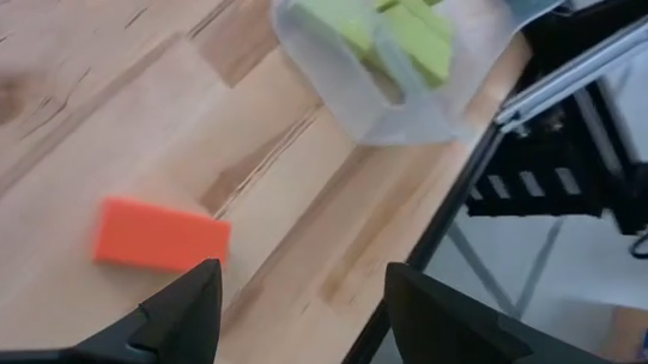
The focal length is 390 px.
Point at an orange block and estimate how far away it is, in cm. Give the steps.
Position in the image: (161, 235)
Edges: (95, 227), (229, 248)
Size in pixels = sqrt((229 - 95)^2 + (248 - 227)^2) = 136 px
True size ≈ 6.4 cm
Distance = focal length * true size / size in pixels = 390 * 6.4 / 136 = 18.4 cm
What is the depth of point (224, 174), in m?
0.23
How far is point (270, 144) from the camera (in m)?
0.25
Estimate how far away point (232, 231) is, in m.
0.23
